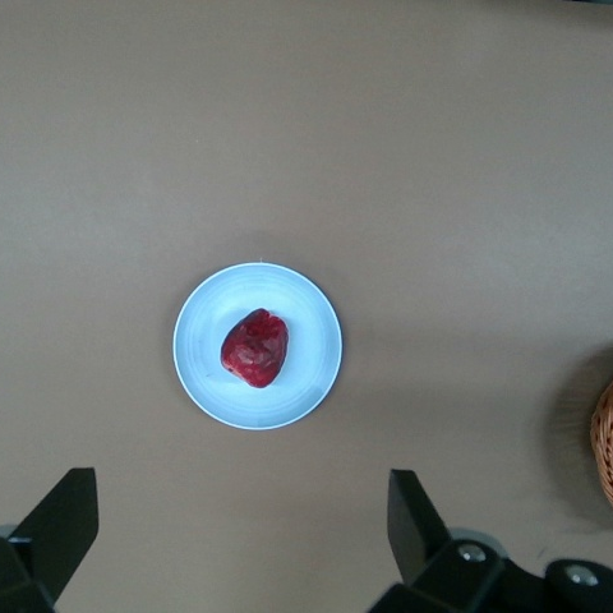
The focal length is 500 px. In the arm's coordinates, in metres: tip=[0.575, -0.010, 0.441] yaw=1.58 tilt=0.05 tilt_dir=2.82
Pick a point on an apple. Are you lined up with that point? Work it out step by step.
Apple: pixel (256, 349)
Spot straight below the gripper: (258, 362)
Offset right in the picture ≈ -0.002 m
Offset up in the picture ≈ 0.013 m
Picture right, in the arm's axes = (cos(yaw), sin(yaw)) = (cos(1.58), sin(1.58)) = (-0.009, 1.000)
Picture up, in the arm's axes = (-sin(yaw), cos(yaw)) = (-1.000, -0.009)
Move = offset right * picture right + offset up * picture up = -0.002 * (-0.009, 1.000) + 0.013 * (-1.000, -0.009) = (-0.013, -0.002) m
Goal = tip + move = (0.575, -0.010) + (-0.013, -0.002) = (0.562, -0.012) m
Length of the move = sqrt((-0.013)^2 + (-0.002)^2) = 0.013 m
Lined up (within 0.02 m)? 0.013 < 0.02, so yes
